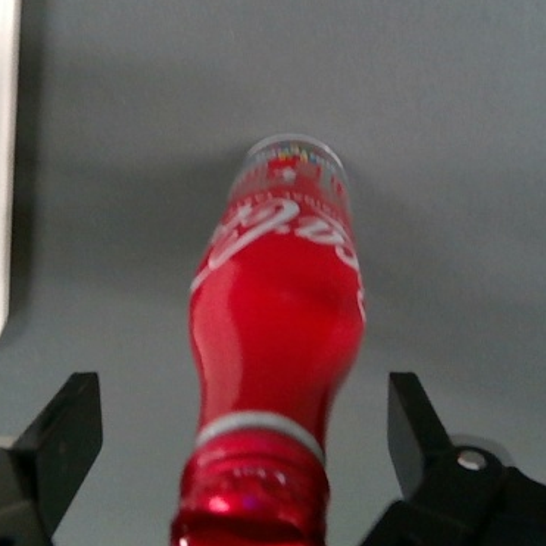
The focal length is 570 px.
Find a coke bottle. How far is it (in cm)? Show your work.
Position in the image: (277, 312)
Opposite edges: (191, 337), (357, 351)
Span in the image = √((357 - 191)² + (351 - 337)²) = 167 px
True span ≈ 4.2 cm
Depth = focal length · true span / span in the image = 570 · 4.2 / 167 = 14.3 cm
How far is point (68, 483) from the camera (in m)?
0.12
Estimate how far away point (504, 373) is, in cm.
30.0
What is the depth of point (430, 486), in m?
0.09
